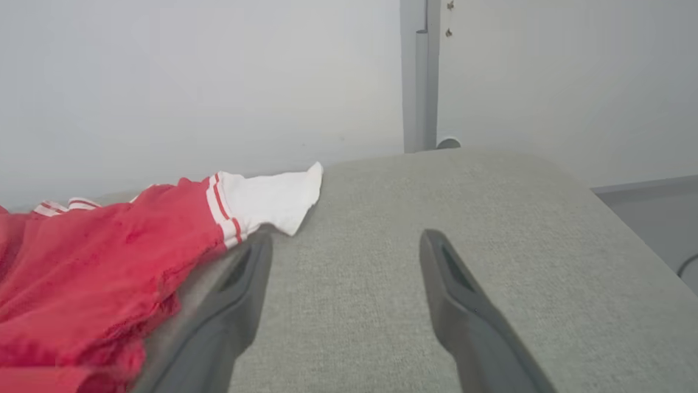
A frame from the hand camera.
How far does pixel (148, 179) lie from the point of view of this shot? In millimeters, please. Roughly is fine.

From where the picture was taken, pixel (148, 179) is about 605 mm away.

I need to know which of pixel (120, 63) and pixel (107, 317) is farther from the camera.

Comparing how far pixel (120, 63) and pixel (107, 317) are from the camera, the farther is pixel (120, 63).

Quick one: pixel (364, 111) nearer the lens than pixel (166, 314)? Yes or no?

no

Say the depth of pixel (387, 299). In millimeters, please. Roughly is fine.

Pixel (387, 299) is at a depth of 258 mm.

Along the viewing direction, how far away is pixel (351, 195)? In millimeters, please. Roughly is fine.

The camera sees pixel (351, 195) at a depth of 358 mm.

